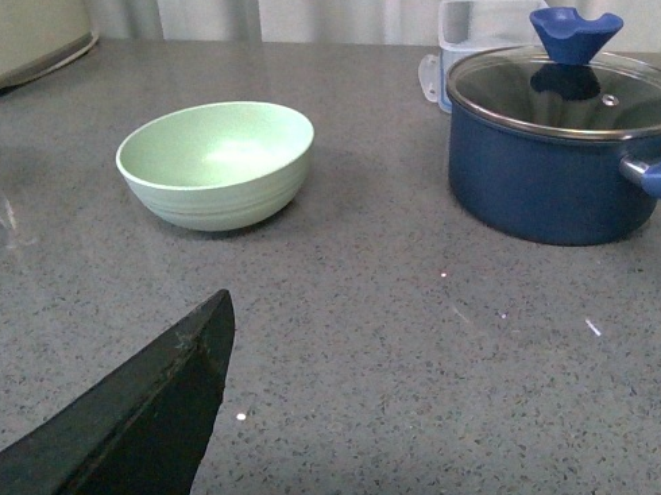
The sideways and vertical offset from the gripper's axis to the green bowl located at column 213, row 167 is 0.163 m to the left and 0.139 m down.
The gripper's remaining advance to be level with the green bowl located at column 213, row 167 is 0.313 m.
